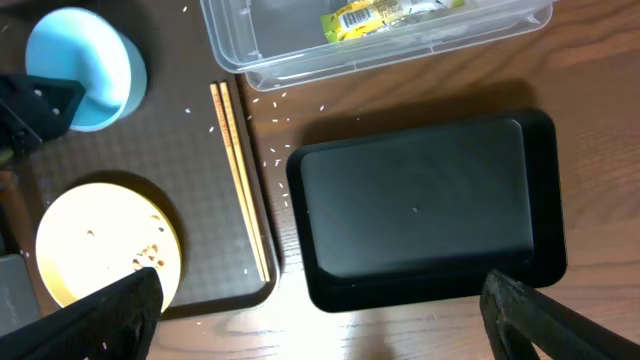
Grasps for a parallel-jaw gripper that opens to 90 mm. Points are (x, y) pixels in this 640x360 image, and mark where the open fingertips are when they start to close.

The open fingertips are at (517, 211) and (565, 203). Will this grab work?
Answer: Yes

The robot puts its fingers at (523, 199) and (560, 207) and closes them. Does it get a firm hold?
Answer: Yes

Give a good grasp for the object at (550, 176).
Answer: [[513, 206], [566, 177]]

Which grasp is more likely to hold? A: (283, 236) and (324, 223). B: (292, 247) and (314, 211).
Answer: A

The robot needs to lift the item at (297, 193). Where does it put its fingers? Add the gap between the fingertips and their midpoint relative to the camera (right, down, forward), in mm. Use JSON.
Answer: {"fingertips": [[294, 259], [320, 247]], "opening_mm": 34, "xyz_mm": [-11, 88, 381]}

